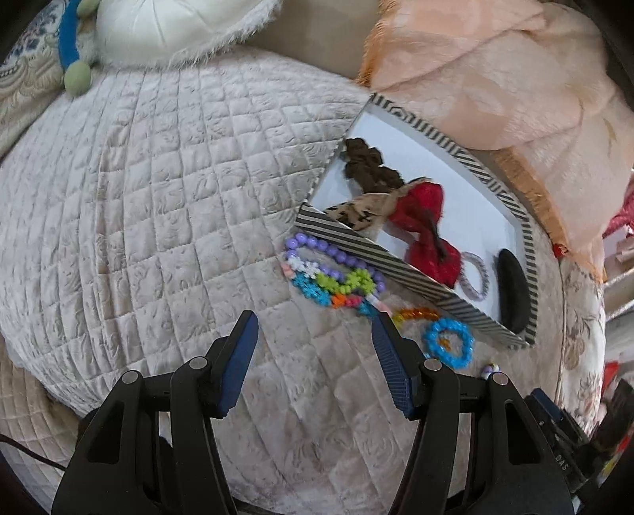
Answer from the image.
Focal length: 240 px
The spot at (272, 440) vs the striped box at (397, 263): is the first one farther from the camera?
No.
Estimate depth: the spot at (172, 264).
16.3cm from the camera.
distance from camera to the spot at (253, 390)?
Somewhere near 14.7cm.
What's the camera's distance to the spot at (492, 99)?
The camera is 25.2cm from the spot at (492, 99).
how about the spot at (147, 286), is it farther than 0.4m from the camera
No.
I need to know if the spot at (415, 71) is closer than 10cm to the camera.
No.
